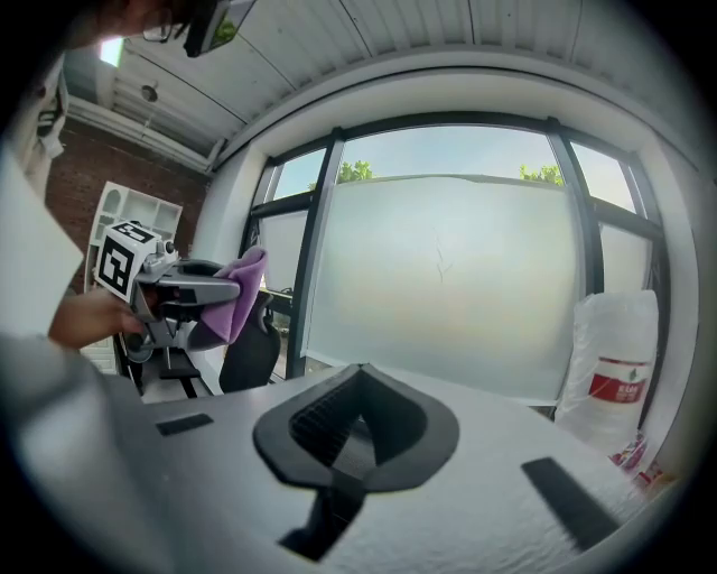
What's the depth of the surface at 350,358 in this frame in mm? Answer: 1028
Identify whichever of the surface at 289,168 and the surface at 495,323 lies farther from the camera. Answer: surface at 289,168
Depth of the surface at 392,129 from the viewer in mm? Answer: 1088
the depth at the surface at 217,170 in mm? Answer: 1794
